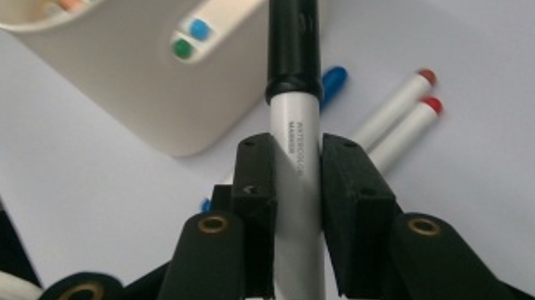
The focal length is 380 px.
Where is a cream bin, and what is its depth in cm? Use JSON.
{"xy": [154, 93], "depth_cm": 19.0}
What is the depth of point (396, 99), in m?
0.241
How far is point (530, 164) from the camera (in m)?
0.218
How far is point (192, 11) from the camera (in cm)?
17.0
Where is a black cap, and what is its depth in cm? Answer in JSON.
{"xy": [294, 59], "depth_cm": 10.4}
